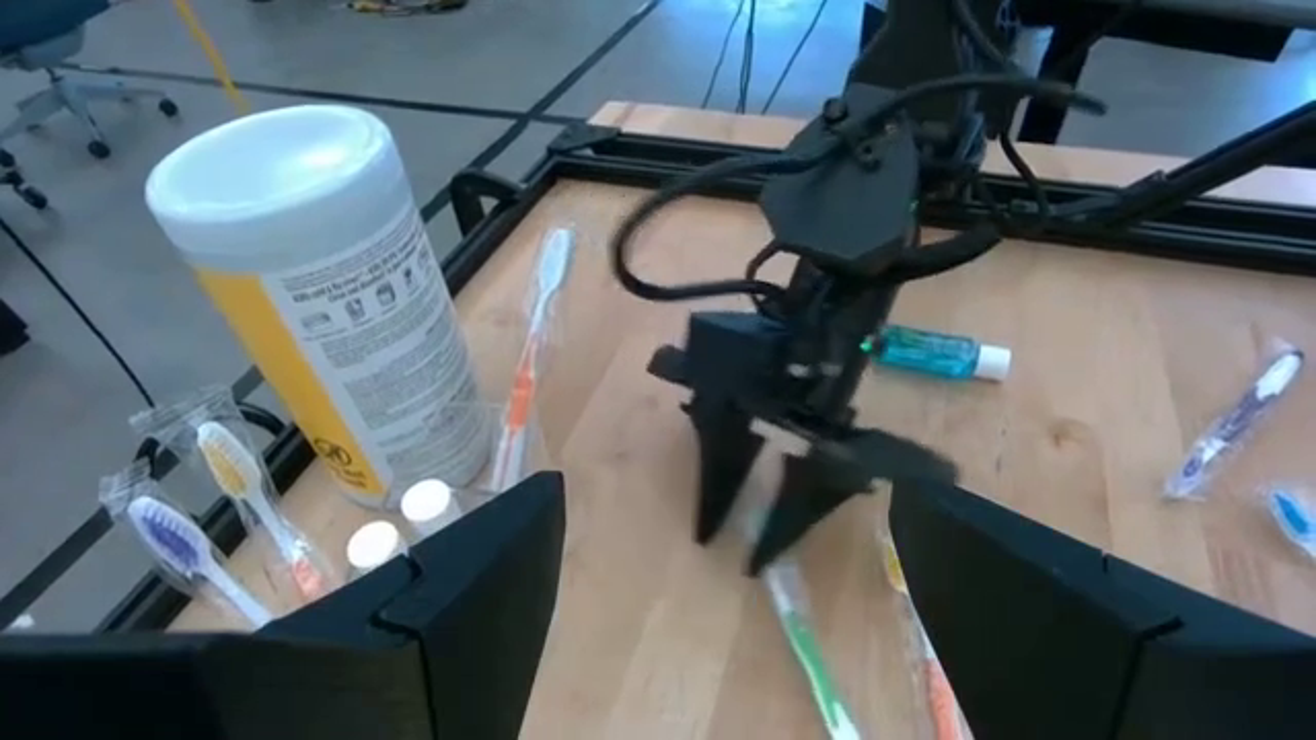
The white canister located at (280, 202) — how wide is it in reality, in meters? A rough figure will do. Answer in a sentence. The white canister located at (280, 202) measures 0.10 m across.
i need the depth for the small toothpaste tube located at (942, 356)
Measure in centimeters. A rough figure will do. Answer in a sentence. Seen from the camera, the small toothpaste tube located at (942, 356) lies at a depth of 45 cm.
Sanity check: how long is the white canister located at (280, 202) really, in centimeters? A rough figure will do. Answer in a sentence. Along its longest axis, the white canister located at (280, 202) measures 21 cm.
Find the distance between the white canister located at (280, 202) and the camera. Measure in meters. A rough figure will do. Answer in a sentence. From where the picture was taken, the white canister located at (280, 202) is about 0.27 m away.
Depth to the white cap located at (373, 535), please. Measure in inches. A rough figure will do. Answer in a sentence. The white cap located at (373, 535) appears at a camera distance of 11 in.
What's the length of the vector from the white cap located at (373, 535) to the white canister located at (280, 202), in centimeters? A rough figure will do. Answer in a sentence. Between the white cap located at (373, 535) and the white canister located at (280, 202), the distance is 14 cm.
